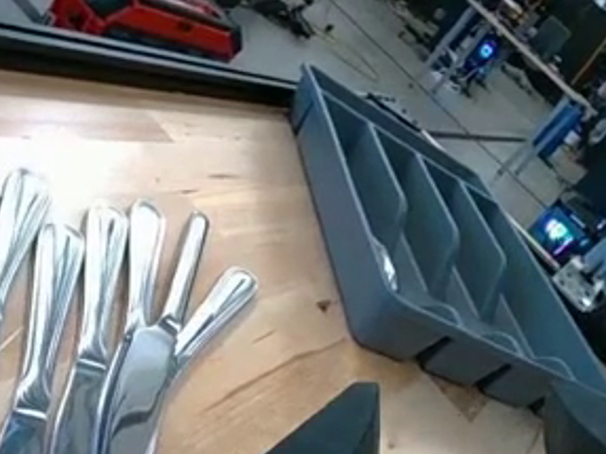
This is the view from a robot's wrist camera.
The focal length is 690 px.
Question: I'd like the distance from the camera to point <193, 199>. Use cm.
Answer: 40.5

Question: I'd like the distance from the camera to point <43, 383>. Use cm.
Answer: 24.8

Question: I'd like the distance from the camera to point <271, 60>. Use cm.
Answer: 318.7

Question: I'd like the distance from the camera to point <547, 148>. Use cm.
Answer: 380.9

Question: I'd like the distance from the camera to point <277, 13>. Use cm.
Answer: 377.1

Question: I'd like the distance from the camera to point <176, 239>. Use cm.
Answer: 36.0

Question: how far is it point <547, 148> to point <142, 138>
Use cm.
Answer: 372.1

